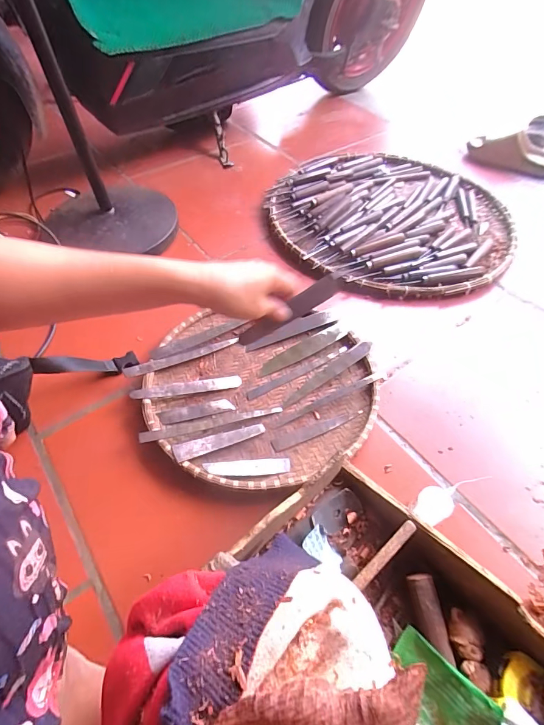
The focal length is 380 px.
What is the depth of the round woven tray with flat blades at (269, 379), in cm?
58.4
